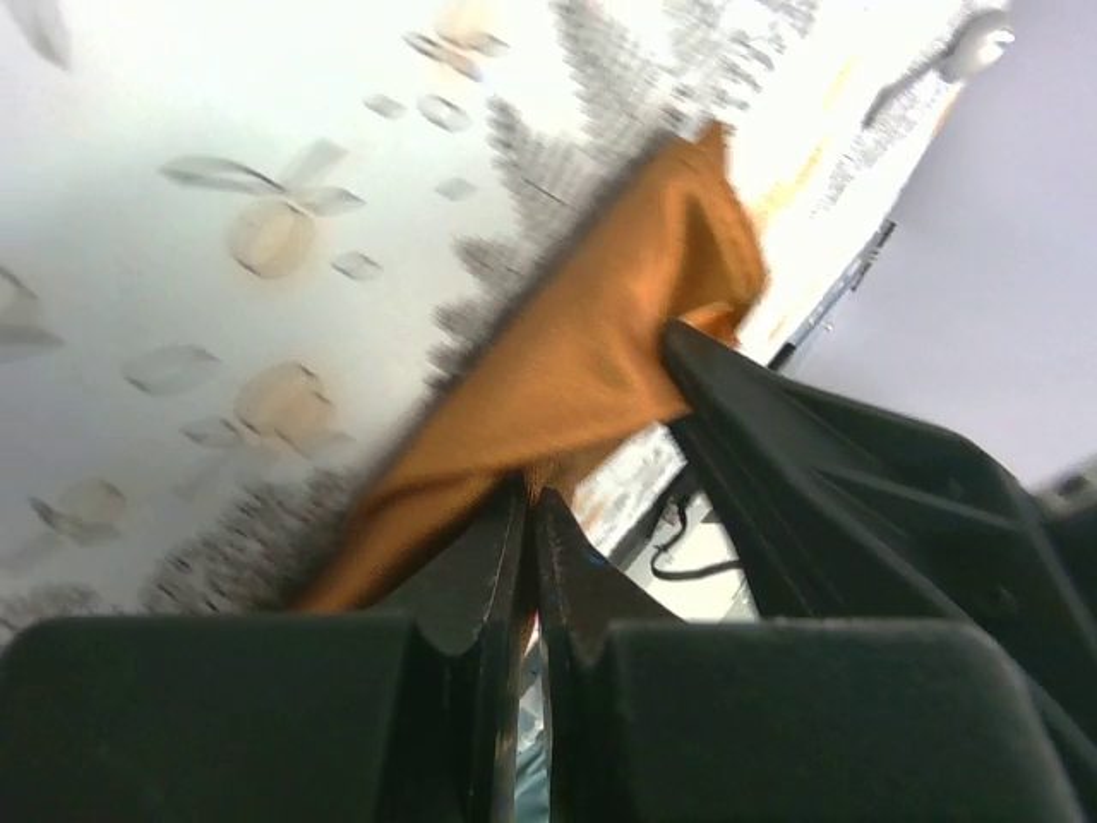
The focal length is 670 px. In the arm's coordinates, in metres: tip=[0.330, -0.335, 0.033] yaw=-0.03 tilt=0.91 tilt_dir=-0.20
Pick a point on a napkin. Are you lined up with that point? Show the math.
Napkin: at (575, 352)
Where the gripper would land if lowered vertically: (474, 459)
Error right in the picture ≈ 0.014 m
Error up in the picture ≈ 0.039 m
Picture right, in the arm's axes = (cos(yaw), sin(yaw)) = (cos(-0.03), sin(-0.03)) = (1.000, -0.030)
Picture up, in the arm's axes = (-sin(yaw), cos(yaw)) = (0.030, 1.000)
Move = error right × picture right + error up × picture up = 0.014 × (1.000, -0.030) + 0.039 × (0.030, 1.000) = (0.015, 0.039) m
New position = tip + move = (0.330, -0.335) + (0.015, 0.039) = (0.345, -0.296) m
Length of the move = √(0.015² + 0.039²) = 0.042 m
Lined up (within 0.02 m)? 0.042 ≥ 0.02, so no
